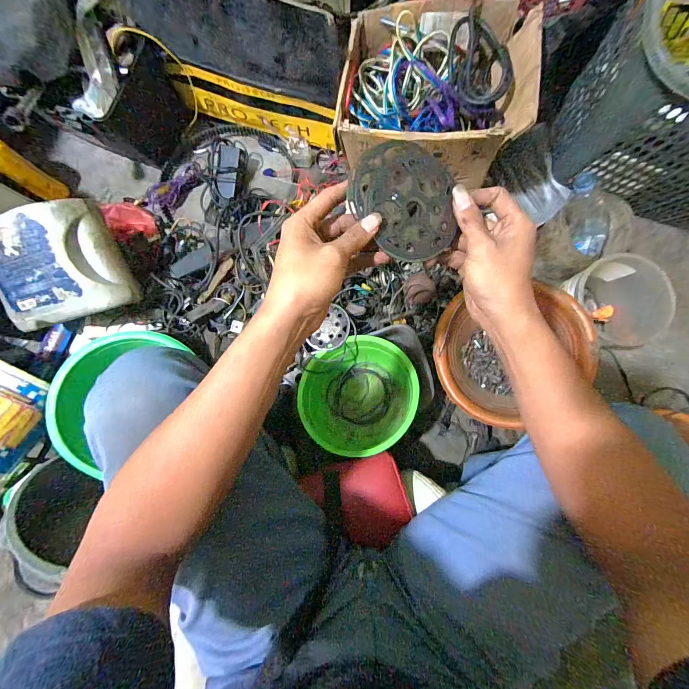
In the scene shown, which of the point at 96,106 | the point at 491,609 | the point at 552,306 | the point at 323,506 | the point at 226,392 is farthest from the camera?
the point at 96,106

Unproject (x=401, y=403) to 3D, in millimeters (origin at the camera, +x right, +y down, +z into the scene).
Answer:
(114, 119, 675)

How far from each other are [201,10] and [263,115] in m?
0.207

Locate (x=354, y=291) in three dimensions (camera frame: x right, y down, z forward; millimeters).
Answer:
(21, -113, 721)

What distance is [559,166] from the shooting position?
0.733 m

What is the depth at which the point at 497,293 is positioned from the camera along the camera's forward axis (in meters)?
0.304

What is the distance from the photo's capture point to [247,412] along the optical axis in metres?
0.288

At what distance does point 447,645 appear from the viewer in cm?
38.3

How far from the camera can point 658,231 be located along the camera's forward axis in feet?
2.549

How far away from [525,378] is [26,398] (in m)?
0.751

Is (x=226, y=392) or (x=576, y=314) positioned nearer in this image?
(x=226, y=392)

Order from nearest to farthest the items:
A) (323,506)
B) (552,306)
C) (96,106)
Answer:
(323,506), (552,306), (96,106)

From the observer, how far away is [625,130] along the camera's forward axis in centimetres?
58.3

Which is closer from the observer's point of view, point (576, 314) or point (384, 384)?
point (576, 314)

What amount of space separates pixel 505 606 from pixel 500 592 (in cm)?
1.3

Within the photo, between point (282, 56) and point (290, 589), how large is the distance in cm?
81.0

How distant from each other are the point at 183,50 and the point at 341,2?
1.010 feet

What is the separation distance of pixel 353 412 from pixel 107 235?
568 millimetres

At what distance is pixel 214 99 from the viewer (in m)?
0.748

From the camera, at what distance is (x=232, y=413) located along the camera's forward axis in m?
0.279

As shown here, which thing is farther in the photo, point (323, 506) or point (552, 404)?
point (323, 506)

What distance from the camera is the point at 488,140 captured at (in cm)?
52.2

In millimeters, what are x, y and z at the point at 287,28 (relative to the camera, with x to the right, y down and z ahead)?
(-89, -492, 523)
